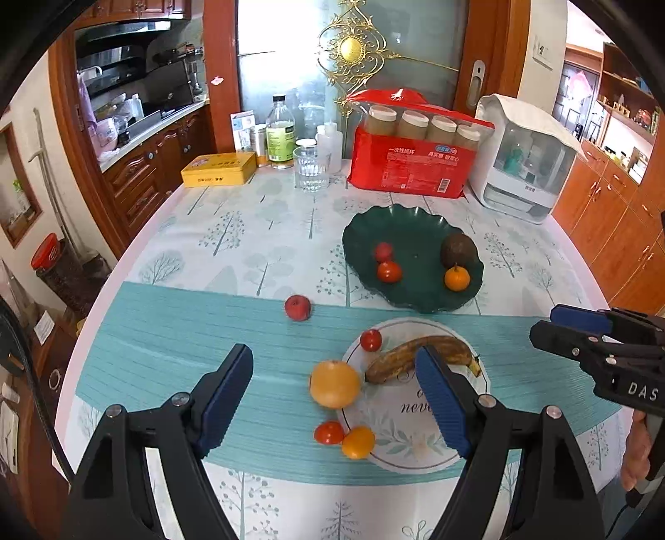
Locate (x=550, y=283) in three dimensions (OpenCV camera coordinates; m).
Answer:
(0.466, 0.005, 0.394)

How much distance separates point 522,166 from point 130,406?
0.887m

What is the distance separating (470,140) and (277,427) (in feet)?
2.011

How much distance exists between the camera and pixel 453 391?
0.258 ft

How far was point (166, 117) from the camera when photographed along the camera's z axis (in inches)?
48.70

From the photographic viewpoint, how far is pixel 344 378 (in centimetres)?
23.7

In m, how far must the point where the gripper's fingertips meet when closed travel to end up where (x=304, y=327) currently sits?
0.199

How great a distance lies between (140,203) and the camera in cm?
113.4

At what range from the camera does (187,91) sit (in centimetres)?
137.3

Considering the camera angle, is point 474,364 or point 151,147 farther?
point 151,147

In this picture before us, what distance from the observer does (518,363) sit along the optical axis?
0.952ft

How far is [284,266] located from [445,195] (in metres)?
0.429

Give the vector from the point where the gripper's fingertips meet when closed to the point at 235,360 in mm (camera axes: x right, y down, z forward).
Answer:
(-39, -2, -33)

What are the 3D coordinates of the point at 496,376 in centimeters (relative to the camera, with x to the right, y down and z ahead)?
(22.6, 13.0, 27.9)

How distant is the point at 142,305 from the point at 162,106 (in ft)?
6.119

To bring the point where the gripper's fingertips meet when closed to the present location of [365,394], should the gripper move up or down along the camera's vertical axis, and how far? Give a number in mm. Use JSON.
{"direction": "down", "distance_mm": 94}

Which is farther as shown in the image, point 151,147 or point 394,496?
point 151,147

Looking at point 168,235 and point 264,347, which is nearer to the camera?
point 264,347

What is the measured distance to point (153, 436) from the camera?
0.056 metres

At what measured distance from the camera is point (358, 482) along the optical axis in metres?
0.204

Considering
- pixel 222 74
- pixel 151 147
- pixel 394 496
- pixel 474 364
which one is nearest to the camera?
pixel 394 496

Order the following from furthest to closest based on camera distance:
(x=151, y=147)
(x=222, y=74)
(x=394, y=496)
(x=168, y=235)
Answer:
(x=151, y=147) > (x=222, y=74) > (x=168, y=235) > (x=394, y=496)

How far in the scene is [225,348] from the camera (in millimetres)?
298

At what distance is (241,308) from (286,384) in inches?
4.96

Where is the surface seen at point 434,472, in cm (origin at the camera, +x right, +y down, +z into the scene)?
(11.5, 21.0, 20.7)

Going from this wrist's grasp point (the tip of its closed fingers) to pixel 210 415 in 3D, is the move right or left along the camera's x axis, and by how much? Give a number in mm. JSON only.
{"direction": "left", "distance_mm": 39}

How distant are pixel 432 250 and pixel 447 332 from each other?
15.8 cm
